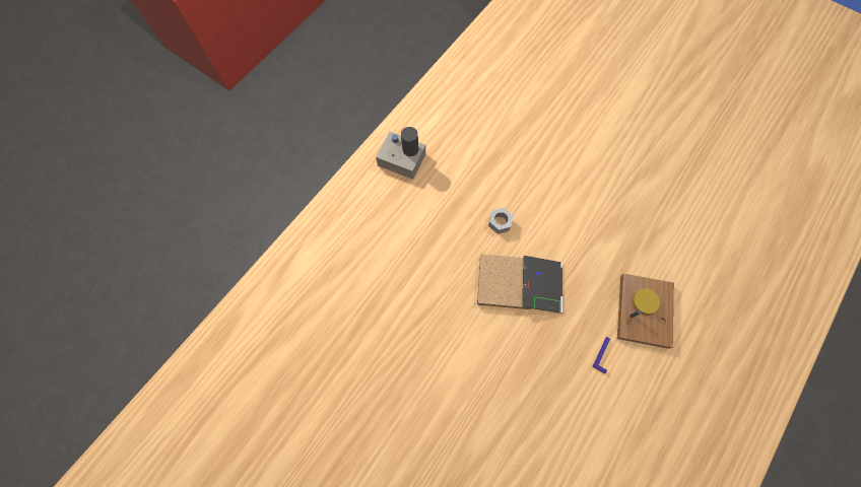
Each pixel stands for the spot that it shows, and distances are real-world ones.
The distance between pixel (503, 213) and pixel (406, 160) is 7.9 inches.
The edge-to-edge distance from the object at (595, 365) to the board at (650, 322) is 0.5 inches.
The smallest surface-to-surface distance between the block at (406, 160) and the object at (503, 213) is 6.3 inches.
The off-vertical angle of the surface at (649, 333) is 90 deg.
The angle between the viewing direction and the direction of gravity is 20 deg.
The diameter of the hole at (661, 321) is 0.5 inches.
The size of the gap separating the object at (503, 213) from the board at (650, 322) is 8.2 inches.
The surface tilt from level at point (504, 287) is 0 deg.
